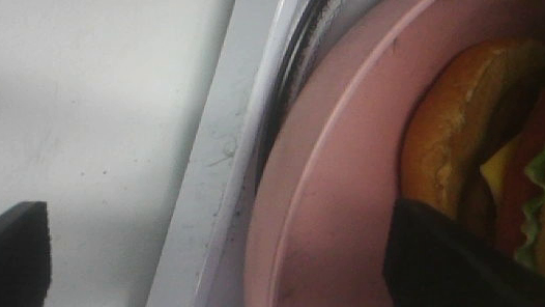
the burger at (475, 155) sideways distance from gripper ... Right: 10.5 cm.
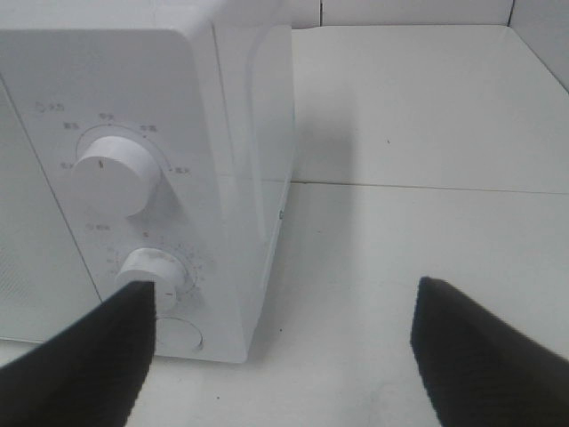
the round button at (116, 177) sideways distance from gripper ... Left: 7.6 cm.
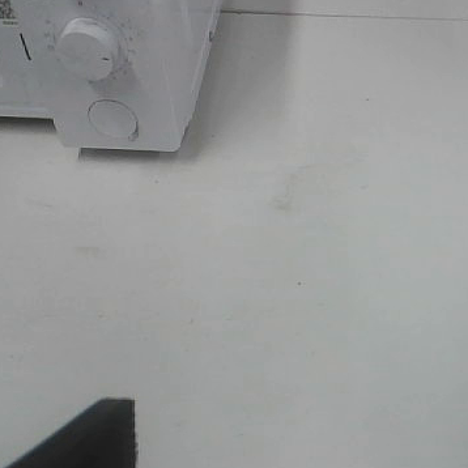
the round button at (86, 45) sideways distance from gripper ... Left: 14.7 cm.
